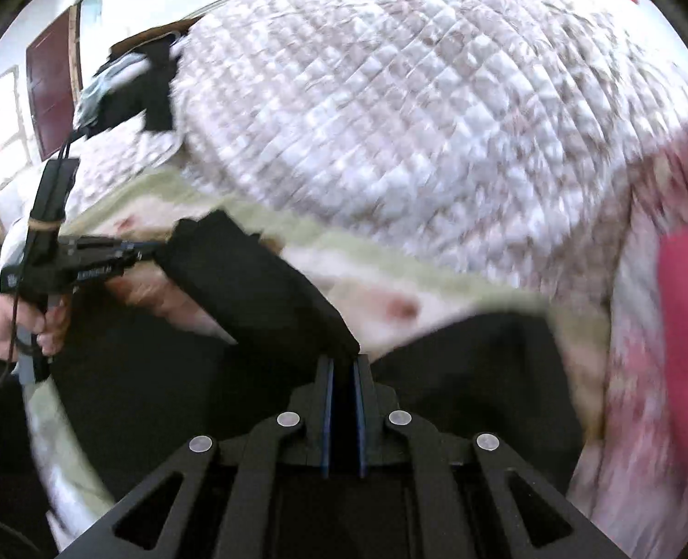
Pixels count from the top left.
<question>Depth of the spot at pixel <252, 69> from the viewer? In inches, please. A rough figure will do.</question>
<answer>Around 16 inches.</answer>
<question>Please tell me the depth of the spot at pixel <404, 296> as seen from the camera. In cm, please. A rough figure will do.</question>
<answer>Somewhere near 32 centimetres.</answer>
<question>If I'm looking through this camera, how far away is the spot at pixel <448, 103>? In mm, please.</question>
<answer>The camera is 288 millimetres from the spot at pixel <448, 103>.</answer>
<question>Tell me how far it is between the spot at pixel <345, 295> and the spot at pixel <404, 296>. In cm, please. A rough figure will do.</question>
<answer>Looks like 7 centimetres.</answer>
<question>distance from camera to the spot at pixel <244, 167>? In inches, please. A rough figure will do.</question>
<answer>Its depth is about 19 inches.</answer>
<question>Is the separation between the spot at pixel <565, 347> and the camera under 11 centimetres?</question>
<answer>no</answer>
